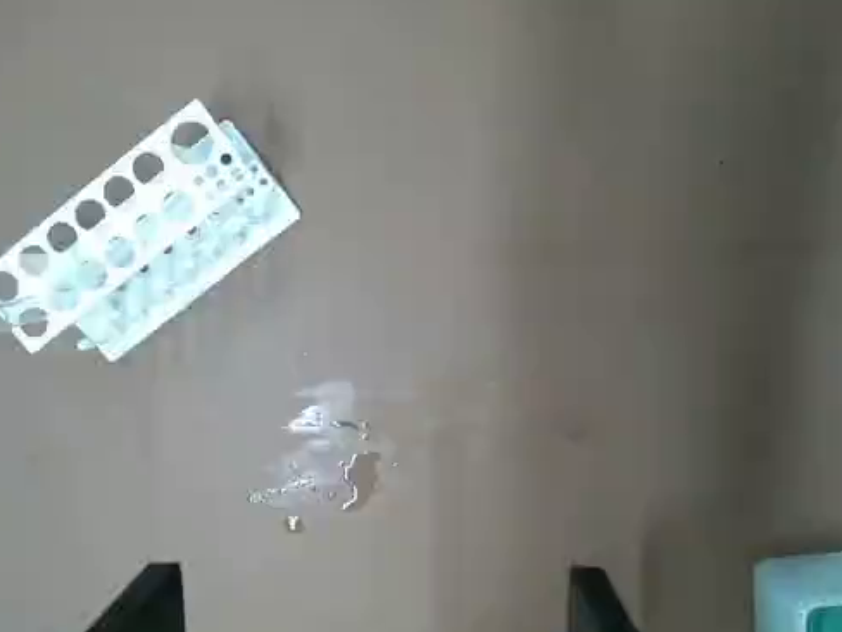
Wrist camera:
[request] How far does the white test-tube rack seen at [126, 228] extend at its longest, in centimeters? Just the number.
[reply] 24
